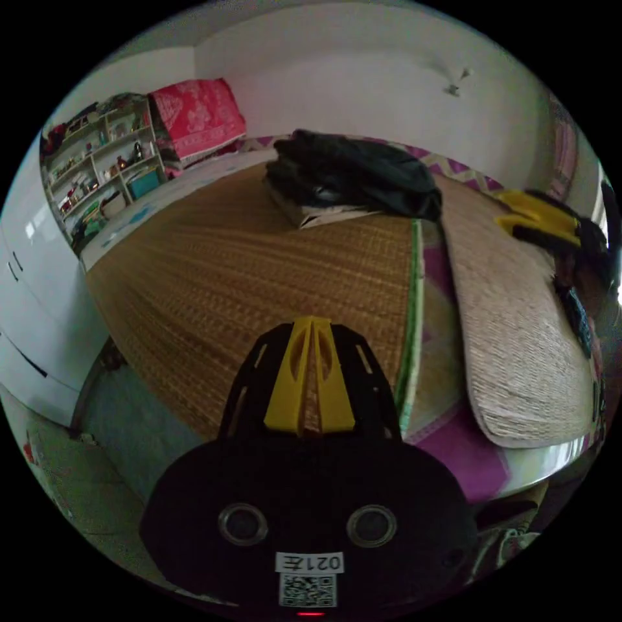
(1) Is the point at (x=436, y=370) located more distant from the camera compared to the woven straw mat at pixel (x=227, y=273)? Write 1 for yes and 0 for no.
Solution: 0
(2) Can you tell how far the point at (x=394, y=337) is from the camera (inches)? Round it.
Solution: I'd estimate 9 inches.
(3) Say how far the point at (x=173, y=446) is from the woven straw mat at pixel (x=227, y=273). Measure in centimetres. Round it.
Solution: approx 28 centimetres
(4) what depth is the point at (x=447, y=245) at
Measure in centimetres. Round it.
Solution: About 37 centimetres.
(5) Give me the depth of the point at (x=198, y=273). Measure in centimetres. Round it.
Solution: About 30 centimetres from the camera.
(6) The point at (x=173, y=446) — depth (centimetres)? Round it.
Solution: 14 centimetres from the camera.
